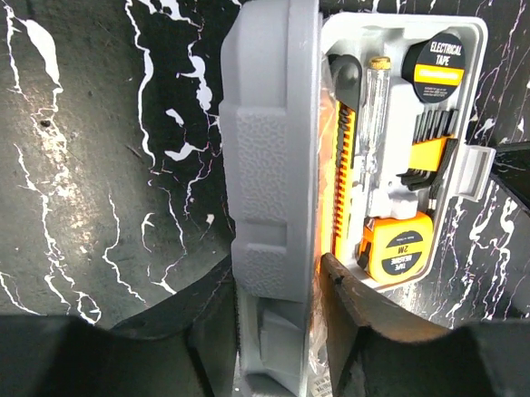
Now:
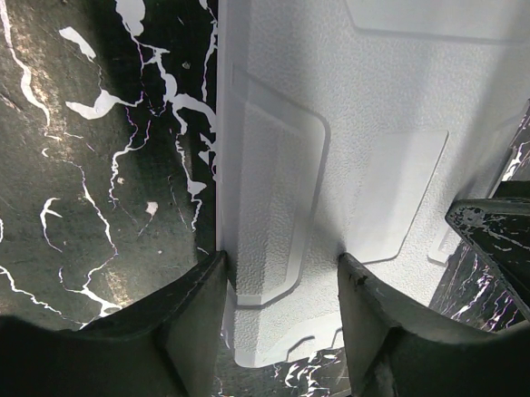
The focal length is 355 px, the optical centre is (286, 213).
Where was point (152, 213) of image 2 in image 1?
[210, 222]
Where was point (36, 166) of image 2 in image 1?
[143, 192]
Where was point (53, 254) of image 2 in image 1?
[146, 253]
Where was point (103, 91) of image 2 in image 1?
[186, 143]
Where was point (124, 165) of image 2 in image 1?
[195, 189]
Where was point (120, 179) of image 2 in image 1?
[191, 199]
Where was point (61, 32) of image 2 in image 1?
[166, 111]
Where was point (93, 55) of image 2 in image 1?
[182, 123]
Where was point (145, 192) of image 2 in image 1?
[206, 207]
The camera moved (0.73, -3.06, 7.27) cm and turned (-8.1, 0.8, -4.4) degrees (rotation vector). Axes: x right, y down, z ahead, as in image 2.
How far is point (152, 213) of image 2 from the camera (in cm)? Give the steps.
Same point in image 1: (210, 222)
Lens distortion: small
Corrected for the turn = (210, 222) rotated by (8.1, -0.8, 4.4) degrees = (206, 165)
Disparity in x = 206 - 152 = 54 px
Pixels from centre = 206 - 286 = -80 px
Depth = (focal length · move right - pixels from centre · move ahead) / disparity = (355 · 0.73 - (-80) · 7.27) / 54 = (259.15 - (-581.6)) / 54 = 840.75 / 54 = 15.6 cm
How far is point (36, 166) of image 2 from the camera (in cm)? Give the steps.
Same point in image 1: (143, 192)
Lens distortion: small
Corrected for the turn = (143, 192) rotated by (8.1, -0.8, 4.4) degrees = (138, 129)
Disparity in x = 138 - 36 = 102 px
Pixels from centre = 138 - 286 = -148 px
Depth = (focal length · move right - pixels from centre · move ahead) / disparity = (355 · 0.73 - (-148) · 7.27) / 102 = (259.15 - (-1075.96)) / 102 = 1335.11 / 102 = 13.1 cm
